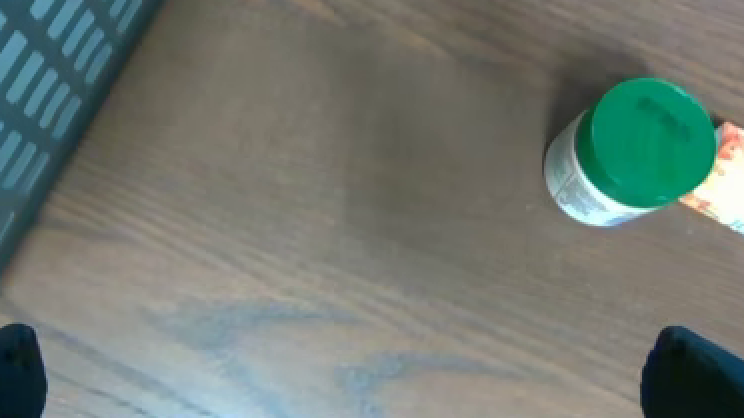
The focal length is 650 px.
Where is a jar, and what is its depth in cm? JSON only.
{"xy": [629, 161], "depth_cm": 33.0}
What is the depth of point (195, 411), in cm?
37.0
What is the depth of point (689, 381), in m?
0.08
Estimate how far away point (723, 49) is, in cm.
44.0
